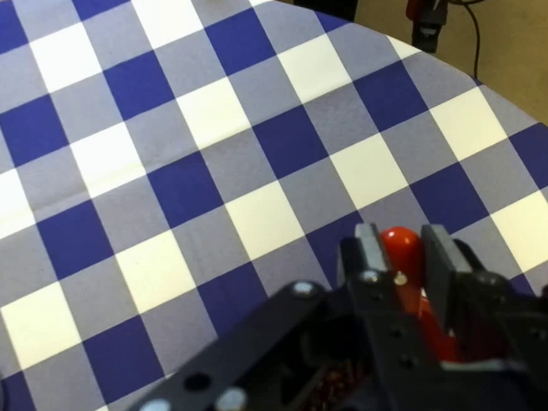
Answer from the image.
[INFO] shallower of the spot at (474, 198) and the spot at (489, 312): The spot at (489, 312)
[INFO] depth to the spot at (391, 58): 13.5 in
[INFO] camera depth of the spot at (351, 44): 13.6 in
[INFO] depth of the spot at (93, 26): 14.3 in
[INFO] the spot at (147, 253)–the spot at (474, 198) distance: 9.1 in
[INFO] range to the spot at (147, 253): 12.9 in
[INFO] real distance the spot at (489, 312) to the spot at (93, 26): 14.0 in
